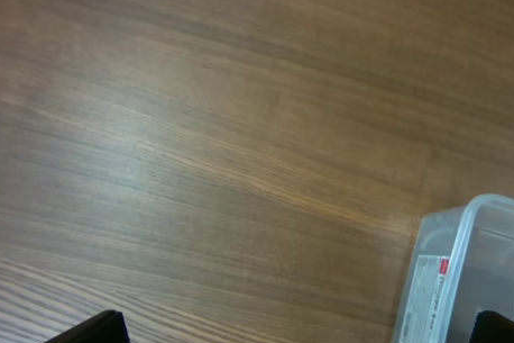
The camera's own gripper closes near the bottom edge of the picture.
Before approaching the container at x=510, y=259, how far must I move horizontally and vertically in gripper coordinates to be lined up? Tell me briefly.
You'd move 21.2 cm to the right and 14.4 cm down.
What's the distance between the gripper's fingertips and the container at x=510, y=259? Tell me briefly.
It measures 34.7 cm.
